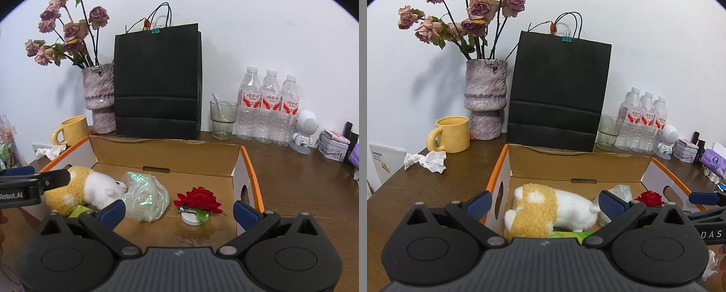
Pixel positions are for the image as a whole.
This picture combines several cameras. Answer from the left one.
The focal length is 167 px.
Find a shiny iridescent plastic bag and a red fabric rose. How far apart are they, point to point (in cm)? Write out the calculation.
Shiny iridescent plastic bag: pixel (146, 198), depth ≈ 20.7 cm
Red fabric rose: pixel (197, 200), depth ≈ 21.0 cm
Offset in the image plane ≈ 6.6 cm
Depth offset = 21.0 - 20.7 = 0.3 cm
Total distance = √(offset in the image plane² + depth offset²) = √(6.6² + 0.3²) = 6.6 cm
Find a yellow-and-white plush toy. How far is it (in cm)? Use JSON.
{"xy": [89, 188], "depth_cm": 22.6}
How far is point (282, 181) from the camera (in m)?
0.309
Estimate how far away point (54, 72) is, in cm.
57.4
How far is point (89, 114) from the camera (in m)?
0.645
